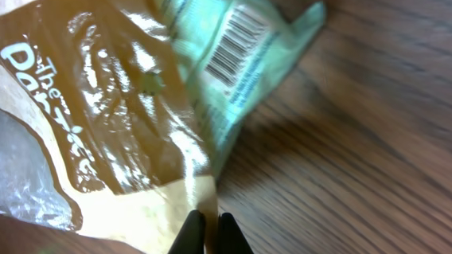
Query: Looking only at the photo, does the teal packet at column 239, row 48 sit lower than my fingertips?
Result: no
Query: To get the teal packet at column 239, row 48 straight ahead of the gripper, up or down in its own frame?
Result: up
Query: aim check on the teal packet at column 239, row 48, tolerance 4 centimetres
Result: no
